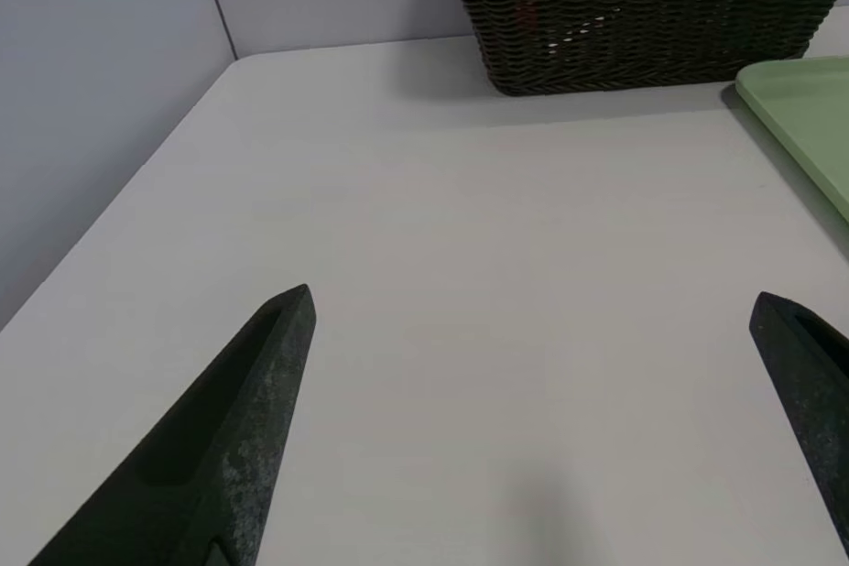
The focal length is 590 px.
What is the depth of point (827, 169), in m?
0.33
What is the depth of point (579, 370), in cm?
23.9
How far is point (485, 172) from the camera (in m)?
0.37
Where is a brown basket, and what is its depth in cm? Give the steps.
Location: (570, 40)
Opposite edges: (479, 42), (808, 42)
Size in the image = 808 - 479 = 329 px
True size ≈ 23.7 cm
Distance = focal length * true size / size in the image = 590 * 23.7 / 329 = 42.5 cm
